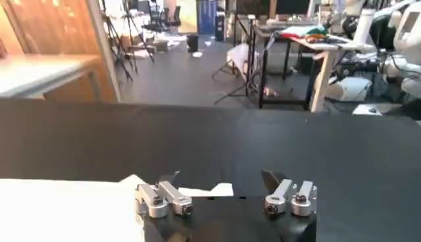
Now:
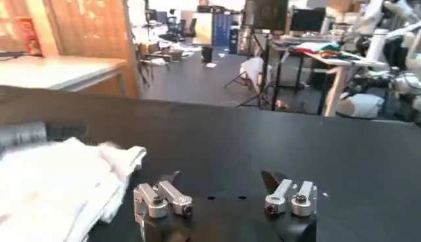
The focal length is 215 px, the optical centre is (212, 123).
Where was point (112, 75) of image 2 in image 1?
[82, 74]
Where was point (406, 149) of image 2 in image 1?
[401, 148]
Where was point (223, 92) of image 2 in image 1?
[210, 82]
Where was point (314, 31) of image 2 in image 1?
[300, 14]
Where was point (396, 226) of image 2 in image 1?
out of view
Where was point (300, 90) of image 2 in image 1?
[288, 76]
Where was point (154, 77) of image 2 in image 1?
[138, 70]
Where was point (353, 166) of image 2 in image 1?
[343, 176]
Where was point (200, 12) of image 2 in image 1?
out of view
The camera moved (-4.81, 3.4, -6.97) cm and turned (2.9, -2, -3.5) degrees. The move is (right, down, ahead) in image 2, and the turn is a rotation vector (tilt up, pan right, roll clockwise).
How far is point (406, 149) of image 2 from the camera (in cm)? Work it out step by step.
Match in image 1: (401, 148)
Lens distortion: small
Corrected for the turn = (401, 148) rotated by (-2.9, 2, 3.5) degrees = (414, 172)
Disparity in y = 172 - 149 = 23 px
Pixels from centre = 172 - 123 = 49 px
Depth = (focal length · move down - pixels from centre · move ahead) / disparity = (215 · 3.4 - 49 · (-6.97)) / 23 = (731 - (-341.53)) / 23 = 1072.53 / 23 = 46.6 cm
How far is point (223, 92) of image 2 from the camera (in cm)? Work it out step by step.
Match in image 1: (210, 82)
Lens distortion: small
Corrected for the turn = (210, 82) rotated by (-2.9, 2, 3.5) degrees = (220, 93)
Disparity in x = 220 - 223 = -3 px, too small to triangulate
Estimated depth ≈ 344.0 cm
